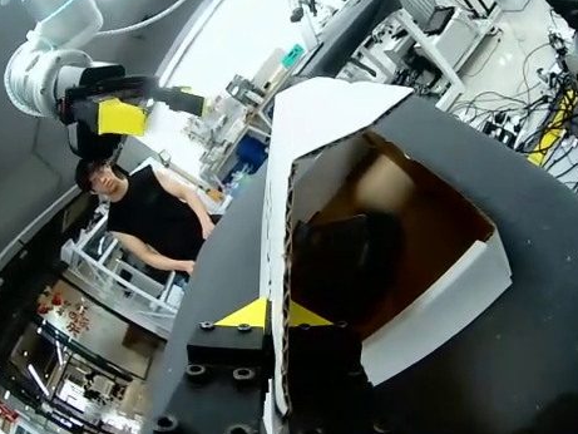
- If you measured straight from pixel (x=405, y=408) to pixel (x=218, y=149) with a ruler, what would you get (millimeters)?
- 4864 millimeters.
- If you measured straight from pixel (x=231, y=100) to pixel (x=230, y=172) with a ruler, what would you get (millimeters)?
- 1344 millimeters.
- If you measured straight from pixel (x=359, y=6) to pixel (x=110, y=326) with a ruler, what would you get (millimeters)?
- 5266 millimeters.
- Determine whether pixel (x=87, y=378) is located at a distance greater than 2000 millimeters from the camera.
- Yes.
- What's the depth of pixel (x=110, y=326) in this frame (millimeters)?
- 3557 millimeters.
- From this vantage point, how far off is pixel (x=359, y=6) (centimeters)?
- 107.4 centimeters.
